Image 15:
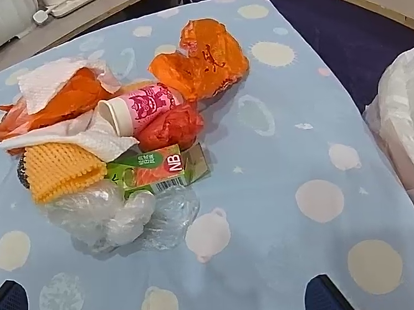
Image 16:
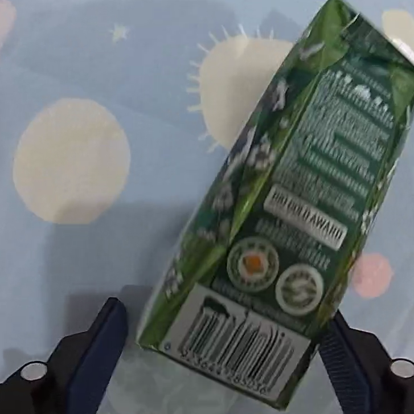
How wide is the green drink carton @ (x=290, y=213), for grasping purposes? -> about 4.6 centimeters
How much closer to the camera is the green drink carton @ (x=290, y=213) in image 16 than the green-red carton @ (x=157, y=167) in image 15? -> 23.8 centimeters
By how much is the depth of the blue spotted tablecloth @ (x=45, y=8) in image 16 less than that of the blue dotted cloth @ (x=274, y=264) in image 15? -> 13.8 centimeters
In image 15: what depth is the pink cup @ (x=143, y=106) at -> about 34.6 centimeters
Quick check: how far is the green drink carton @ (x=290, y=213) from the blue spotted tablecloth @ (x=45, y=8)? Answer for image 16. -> about 14.9 centimeters
